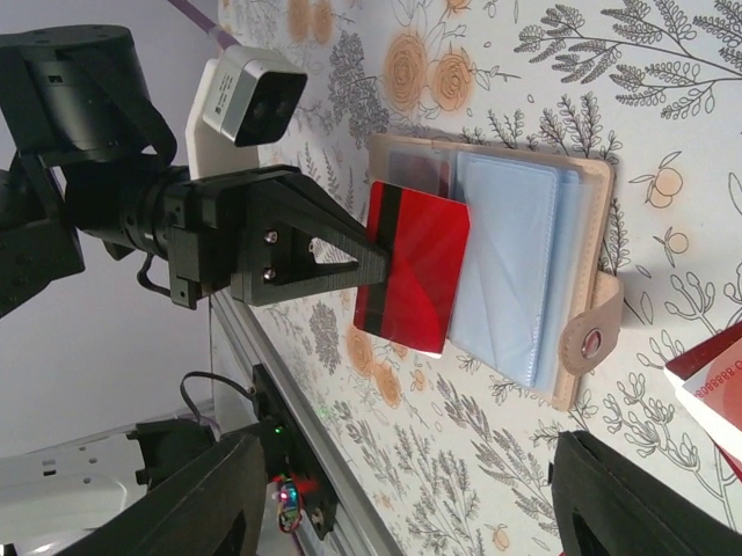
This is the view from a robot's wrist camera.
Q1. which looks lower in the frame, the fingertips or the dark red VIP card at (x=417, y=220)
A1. In the frame, the fingertips appear lower than the dark red VIP card at (x=417, y=220).

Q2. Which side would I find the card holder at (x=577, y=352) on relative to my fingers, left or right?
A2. Going by the photo, right.

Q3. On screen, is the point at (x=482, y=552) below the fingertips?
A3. Yes.

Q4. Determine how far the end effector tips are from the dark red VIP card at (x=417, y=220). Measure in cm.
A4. Distance is 16.4 centimetres.

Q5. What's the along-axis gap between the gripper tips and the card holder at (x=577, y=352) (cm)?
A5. The card holder at (x=577, y=352): 5.8 centimetres.

